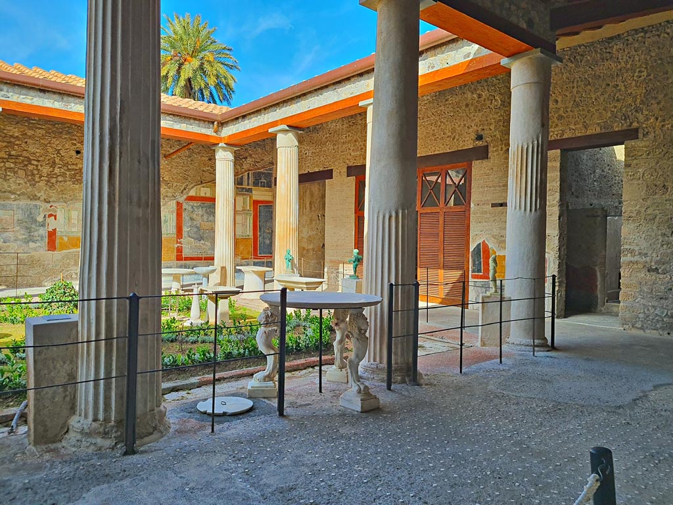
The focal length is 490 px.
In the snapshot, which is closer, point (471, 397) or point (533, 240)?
point (471, 397)

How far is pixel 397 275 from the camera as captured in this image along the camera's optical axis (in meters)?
4.73

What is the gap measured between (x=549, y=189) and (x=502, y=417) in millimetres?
7172

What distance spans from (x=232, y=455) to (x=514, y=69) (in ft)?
19.7

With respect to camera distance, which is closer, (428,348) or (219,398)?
(219,398)

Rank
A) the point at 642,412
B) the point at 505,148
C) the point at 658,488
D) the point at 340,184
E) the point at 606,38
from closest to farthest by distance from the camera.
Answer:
the point at 658,488, the point at 642,412, the point at 606,38, the point at 505,148, the point at 340,184

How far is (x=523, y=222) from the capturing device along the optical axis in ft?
21.3

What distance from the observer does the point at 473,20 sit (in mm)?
5605

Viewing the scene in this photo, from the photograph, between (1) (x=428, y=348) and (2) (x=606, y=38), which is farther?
(2) (x=606, y=38)

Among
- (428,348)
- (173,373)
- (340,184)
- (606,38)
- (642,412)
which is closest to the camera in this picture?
(642,412)

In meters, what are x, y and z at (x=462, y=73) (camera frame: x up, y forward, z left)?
(3.04, 8.37, -2.15)

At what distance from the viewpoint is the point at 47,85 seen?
36.7 ft

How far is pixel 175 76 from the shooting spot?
84.8ft

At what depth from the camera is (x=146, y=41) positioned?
3195 millimetres

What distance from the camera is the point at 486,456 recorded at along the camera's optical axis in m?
3.06

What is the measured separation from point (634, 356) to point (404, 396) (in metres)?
3.75

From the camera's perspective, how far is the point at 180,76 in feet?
83.0

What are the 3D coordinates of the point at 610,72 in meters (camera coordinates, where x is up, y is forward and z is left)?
(3.23, 8.83, -4.94)

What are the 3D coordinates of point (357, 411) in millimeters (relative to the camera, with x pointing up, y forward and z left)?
(-1247, 3854, -168)

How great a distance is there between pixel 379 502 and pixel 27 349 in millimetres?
2357

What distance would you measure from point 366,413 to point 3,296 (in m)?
11.2

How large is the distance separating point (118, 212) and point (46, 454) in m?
1.51

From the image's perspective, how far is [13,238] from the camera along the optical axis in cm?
1334
